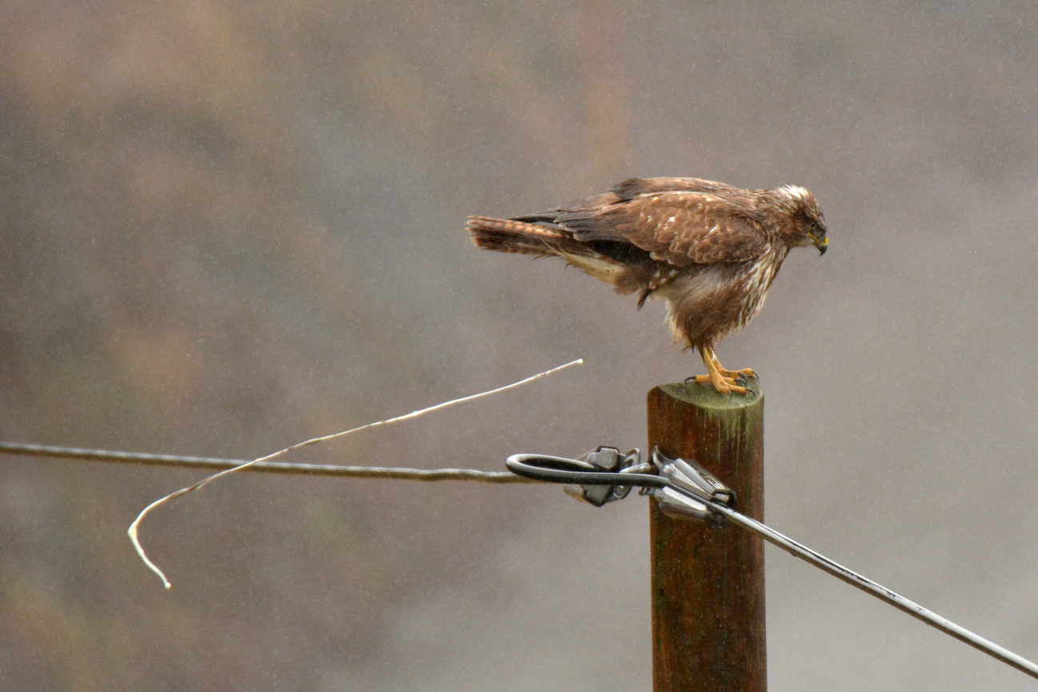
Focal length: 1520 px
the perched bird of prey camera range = 2.0 meters
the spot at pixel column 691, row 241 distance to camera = 2.0 meters
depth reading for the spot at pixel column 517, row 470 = 1.7 meters
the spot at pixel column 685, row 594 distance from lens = 1.8 meters
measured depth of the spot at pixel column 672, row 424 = 1.8 meters
